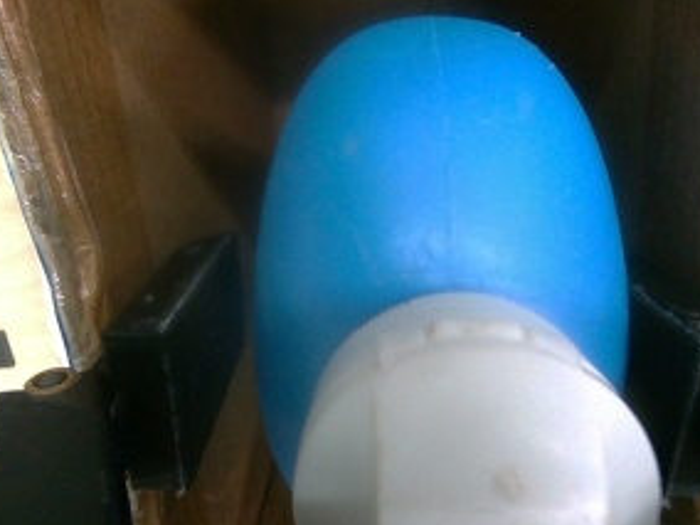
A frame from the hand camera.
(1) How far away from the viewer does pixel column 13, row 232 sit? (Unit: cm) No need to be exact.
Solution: 27
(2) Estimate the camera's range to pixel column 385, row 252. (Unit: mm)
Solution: 70
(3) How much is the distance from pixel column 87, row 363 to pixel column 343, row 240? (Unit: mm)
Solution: 37
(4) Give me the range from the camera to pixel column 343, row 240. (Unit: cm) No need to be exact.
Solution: 7
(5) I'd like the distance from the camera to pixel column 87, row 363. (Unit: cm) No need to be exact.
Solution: 7
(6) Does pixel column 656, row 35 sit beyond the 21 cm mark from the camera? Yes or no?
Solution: no
